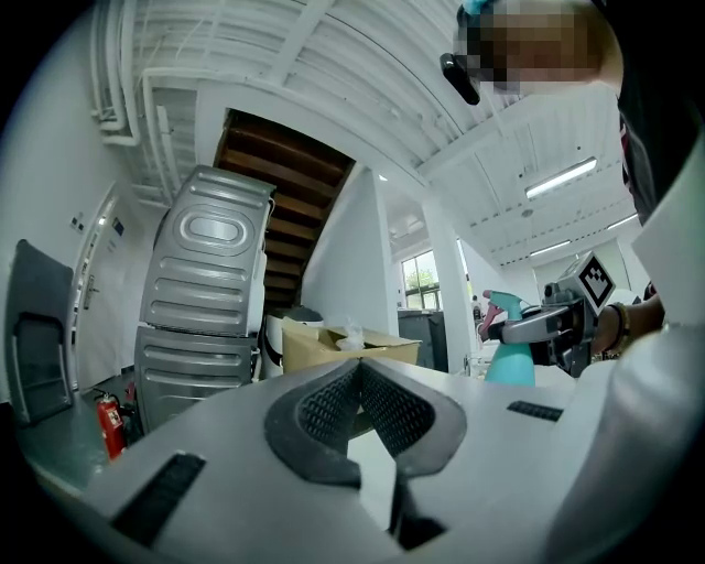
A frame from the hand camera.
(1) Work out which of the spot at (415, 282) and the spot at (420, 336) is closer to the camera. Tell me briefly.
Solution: Looks like the spot at (420, 336).
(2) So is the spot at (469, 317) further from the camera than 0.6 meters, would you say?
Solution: Yes.
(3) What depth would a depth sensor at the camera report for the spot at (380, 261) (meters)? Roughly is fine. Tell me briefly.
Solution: Around 1.2 meters.
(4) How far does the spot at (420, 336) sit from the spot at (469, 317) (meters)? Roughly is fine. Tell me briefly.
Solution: 0.6 meters or so.
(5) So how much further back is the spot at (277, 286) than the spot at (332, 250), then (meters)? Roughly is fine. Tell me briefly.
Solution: Just about 0.3 meters.
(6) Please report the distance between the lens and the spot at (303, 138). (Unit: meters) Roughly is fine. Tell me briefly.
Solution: Roughly 1.3 meters.
